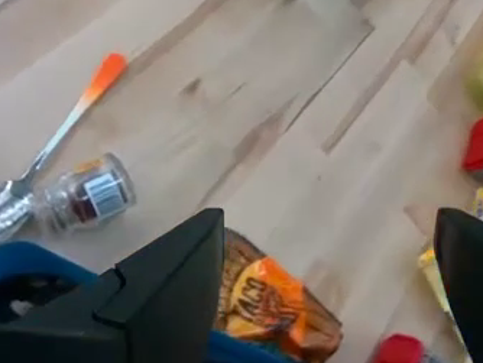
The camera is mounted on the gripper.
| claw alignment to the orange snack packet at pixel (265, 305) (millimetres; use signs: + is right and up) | -30, -174 |
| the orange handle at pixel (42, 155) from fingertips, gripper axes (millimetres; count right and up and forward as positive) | -186, -63, 208 |
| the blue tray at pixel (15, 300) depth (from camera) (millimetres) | 261 |
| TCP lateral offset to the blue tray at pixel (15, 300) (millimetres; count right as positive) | -166 |
